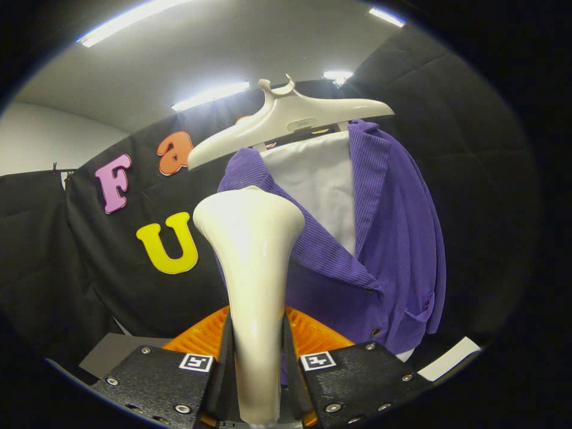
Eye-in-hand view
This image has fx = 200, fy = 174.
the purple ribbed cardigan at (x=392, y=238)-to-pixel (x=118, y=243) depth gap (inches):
17.5
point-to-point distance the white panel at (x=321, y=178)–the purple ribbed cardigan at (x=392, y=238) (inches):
5.5
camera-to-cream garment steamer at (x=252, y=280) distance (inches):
4.3
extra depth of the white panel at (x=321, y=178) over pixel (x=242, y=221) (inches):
5.5
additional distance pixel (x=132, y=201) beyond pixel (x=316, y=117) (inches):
17.9
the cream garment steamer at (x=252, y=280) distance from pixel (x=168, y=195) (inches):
32.7
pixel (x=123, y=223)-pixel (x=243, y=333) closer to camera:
pixel (x=243, y=333)
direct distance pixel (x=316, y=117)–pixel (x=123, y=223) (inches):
37.9
